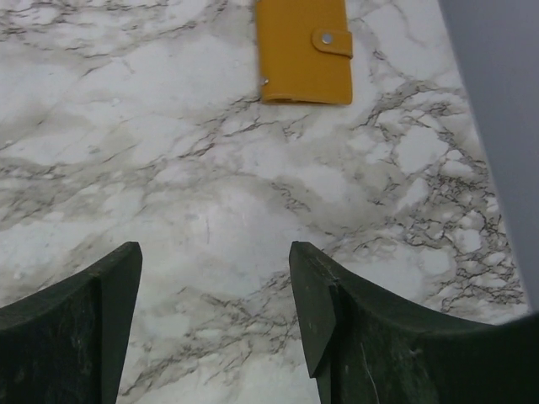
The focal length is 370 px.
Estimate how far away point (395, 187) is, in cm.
32.2
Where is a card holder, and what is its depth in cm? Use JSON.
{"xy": [305, 46], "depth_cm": 30.0}
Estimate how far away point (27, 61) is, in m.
0.263
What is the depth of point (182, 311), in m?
0.270
